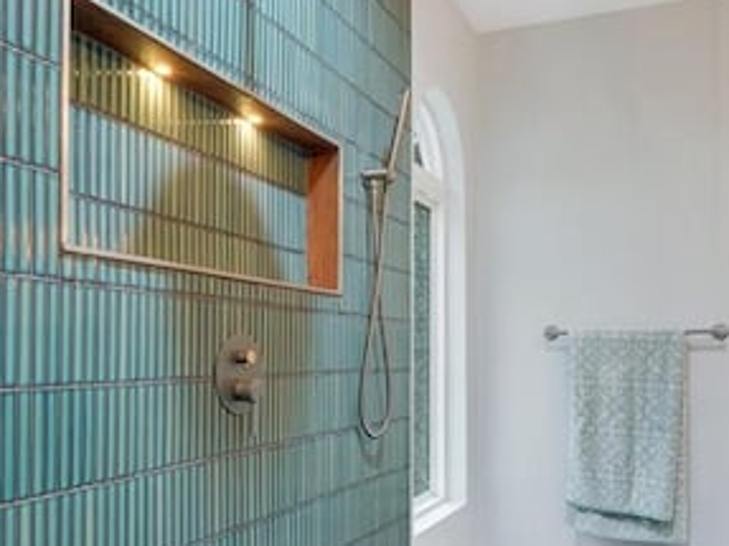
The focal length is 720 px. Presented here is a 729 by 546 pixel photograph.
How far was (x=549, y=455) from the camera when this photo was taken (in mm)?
3092

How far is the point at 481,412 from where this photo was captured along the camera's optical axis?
10.6 ft

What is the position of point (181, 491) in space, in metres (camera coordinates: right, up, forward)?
(-0.34, -0.42, 1.32)

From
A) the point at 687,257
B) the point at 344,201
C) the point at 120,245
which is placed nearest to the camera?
the point at 120,245

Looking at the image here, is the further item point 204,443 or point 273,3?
point 273,3

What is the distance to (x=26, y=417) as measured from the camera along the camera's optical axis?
1021 mm

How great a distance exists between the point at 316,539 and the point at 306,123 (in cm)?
104

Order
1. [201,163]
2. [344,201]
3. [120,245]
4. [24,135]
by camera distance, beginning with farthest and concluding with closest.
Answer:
[344,201], [201,163], [120,245], [24,135]

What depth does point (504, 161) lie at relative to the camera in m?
3.29

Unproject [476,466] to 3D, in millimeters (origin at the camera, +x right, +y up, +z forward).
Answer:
(505, -880, 3162)

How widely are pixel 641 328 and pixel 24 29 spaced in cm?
257

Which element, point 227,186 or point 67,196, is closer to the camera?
point 67,196

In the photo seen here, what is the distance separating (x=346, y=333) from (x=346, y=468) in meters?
0.38

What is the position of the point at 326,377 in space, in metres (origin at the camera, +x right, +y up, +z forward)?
(-0.10, -0.28, 1.87)

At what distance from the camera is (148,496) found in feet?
4.06

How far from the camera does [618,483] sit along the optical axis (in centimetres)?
286

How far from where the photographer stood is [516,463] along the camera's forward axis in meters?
3.15

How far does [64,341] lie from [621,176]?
100 inches

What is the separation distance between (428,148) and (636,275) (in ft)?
3.35

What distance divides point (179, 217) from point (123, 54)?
0.30 meters

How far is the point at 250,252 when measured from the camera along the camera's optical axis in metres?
1.64

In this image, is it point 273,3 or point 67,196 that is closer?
point 67,196

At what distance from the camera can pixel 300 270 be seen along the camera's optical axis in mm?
1868
